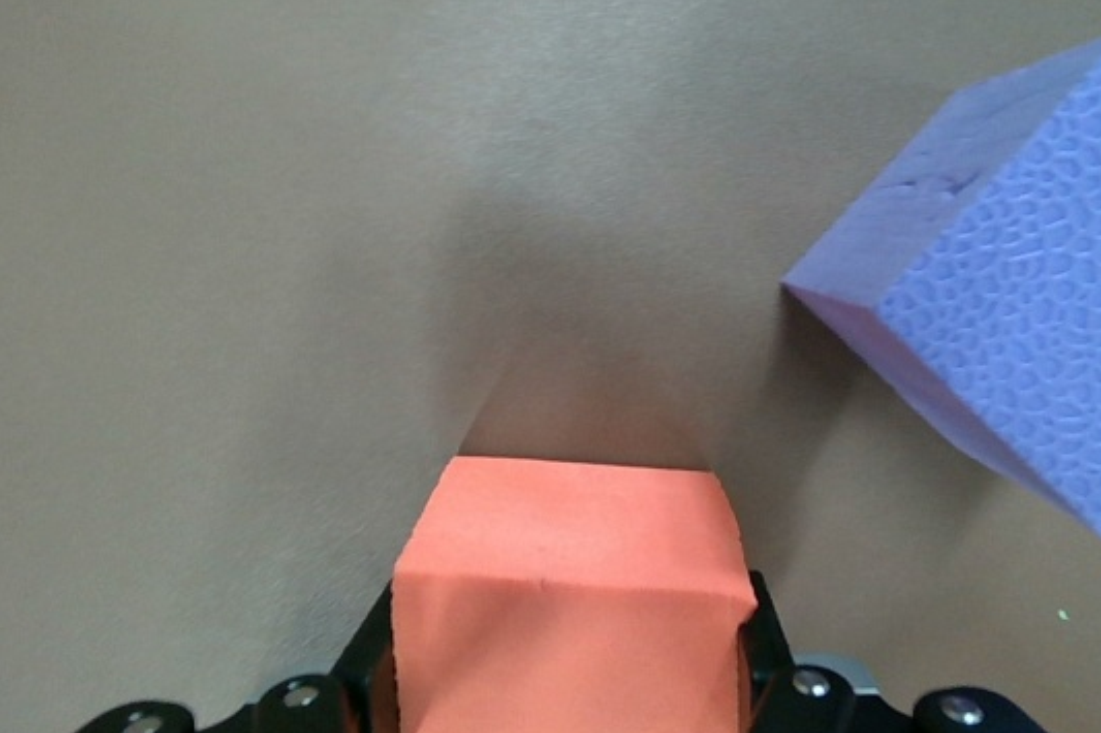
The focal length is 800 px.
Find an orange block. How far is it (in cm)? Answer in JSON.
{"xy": [575, 601], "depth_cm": 13.1}
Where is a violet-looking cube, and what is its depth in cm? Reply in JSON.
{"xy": [1058, 273], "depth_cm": 12.7}
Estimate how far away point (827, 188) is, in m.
0.181
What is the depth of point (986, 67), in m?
0.179
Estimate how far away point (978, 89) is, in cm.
16.9
